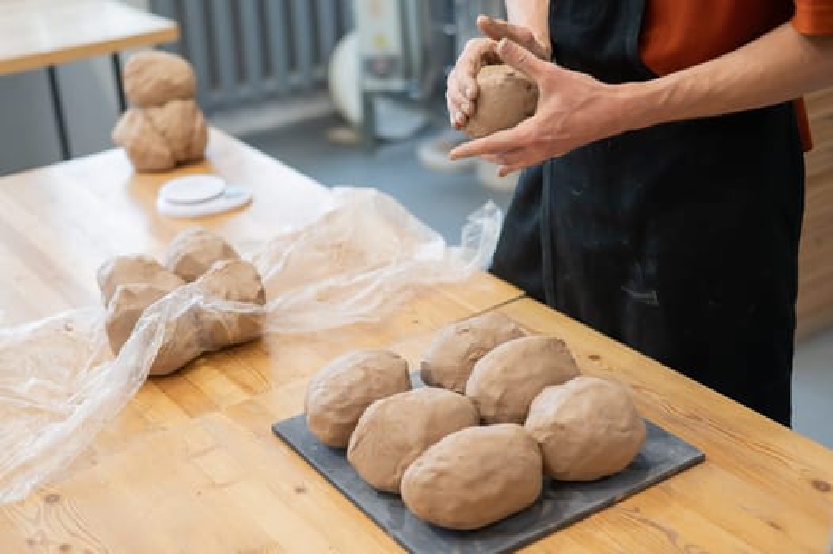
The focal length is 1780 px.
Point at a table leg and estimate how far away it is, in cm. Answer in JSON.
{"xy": [59, 113], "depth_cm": 392.6}
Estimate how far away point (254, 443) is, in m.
2.127
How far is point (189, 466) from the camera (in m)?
2.093
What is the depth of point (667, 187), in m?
2.394
